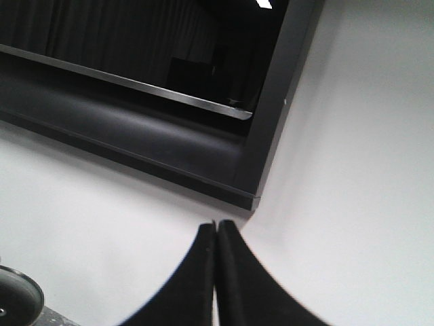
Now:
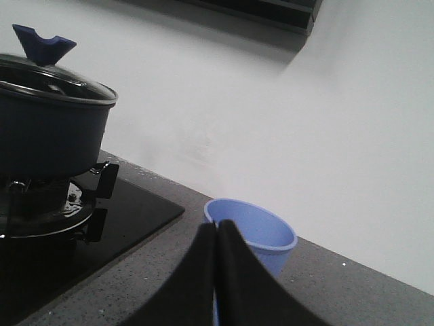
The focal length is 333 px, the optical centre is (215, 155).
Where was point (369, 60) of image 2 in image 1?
[316, 235]
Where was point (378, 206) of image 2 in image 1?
out of view
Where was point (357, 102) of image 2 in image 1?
[308, 276]
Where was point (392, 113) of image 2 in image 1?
[345, 291]
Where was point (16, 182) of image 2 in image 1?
out of view
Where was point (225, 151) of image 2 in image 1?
hidden
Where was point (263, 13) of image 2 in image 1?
[209, 192]
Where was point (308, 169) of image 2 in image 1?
out of view
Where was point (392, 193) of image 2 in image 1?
out of view
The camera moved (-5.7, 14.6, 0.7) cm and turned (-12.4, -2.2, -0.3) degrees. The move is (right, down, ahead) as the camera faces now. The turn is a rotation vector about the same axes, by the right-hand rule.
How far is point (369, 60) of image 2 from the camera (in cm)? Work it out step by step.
Same point in image 1: (316, 235)
Lens distortion: small
With the camera's turn undone = (316, 235) rotated by (12.4, 2.2, 0.3) degrees = (327, 162)
Shift in y = 162 − 60 = 102 px
Pixels from centre = 162 − 155 = 7 px
Depth = (focal length × move down − pixels from centre × move ahead) ÷ shift = (333 × 14.6 − 7 × 0.7) ÷ 102 = (4861.8 − 4.9) ÷ 102 = 4856.9 ÷ 102 = 47.6 cm
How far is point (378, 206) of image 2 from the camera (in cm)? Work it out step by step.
Same point in image 1: out of view, so can't triangulate
Depth by eye ≈ 50.7 cm
